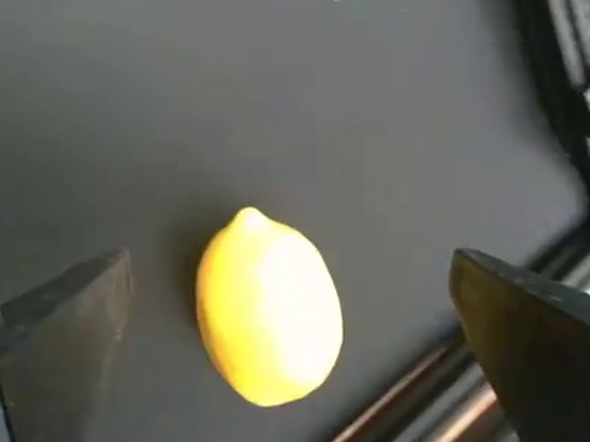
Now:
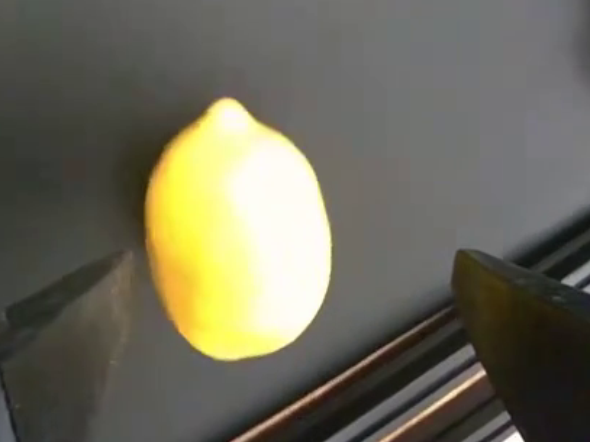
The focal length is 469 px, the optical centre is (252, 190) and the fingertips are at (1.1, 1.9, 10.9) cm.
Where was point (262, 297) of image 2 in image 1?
[291, 355]
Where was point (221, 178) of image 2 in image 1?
[250, 268]
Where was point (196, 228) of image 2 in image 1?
[235, 306]
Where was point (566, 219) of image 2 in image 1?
[534, 251]
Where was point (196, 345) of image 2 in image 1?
[244, 396]
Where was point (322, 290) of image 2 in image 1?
[337, 346]
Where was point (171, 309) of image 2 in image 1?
[222, 369]
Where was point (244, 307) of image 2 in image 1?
[278, 364]
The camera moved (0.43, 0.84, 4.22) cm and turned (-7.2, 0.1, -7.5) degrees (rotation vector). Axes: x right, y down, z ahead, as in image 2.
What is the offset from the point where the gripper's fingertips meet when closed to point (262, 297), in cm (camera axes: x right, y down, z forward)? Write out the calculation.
In image 1: (291, 355)
Lens distortion: small
With the camera's turn undone = (291, 355) rotated by (7.2, -0.1, 7.5) degrees = (271, 295)
Shift in x = 271 - 262 = 9 px, too small to triangulate
Depth ≈ 11.5 cm
Right of the camera = (x - centre x) * depth / focal length = (262 - 252) * 11.5 / 469 = 0.2 cm
Down from the camera = (y - centre y) * depth / focal length = (297 - 190) * 11.5 / 469 = 2.6 cm
Offset = (right, down, depth) - fingertips = (0.2, 2.6, 11.5) - (1.1, 1.9, 10.9) = (-0.9, 0.7, 0.6) cm
Between the fingers? yes
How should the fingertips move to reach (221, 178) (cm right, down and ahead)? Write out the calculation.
In image 1: (250, 268)
Lens distortion: small
With the camera's turn undone = (250, 268) rotated by (7.2, -0.1, 7.5) degrees = (243, 208)
Shift in y = 208 - 178 = 30 px
Pixels from centre = 208 - 190 = 18 px
Depth = (focal length * move down - pixels from centre * move ahead) / shift = (469 * 0.84 - 18 * 4.22) / 30 = (393.96 - 75.96) / 30 = 318 / 30 = 10.6 cm
Right of the camera = (x - centre x) * depth / focal length = (221 - 252) * 10.6 / 469 = -0.7 cm
Down from the camera = (y - centre y) * depth / focal length = (178 - 190) * 10.6 / 469 = -0.3 cm
Offset = (right, down, depth) - fingertips = (-0.7, -0.3, 10.6) - (1.1, 1.9, 10.9) = (-1.8, -2.2, -0.3) cm
Between the fingers? no
